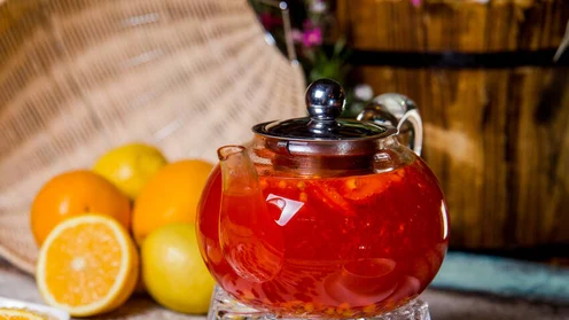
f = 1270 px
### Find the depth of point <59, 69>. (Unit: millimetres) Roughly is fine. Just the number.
1050

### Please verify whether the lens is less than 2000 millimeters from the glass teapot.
yep

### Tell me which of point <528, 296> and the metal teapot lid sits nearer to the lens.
metal teapot lid

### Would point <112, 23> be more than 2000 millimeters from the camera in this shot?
nope

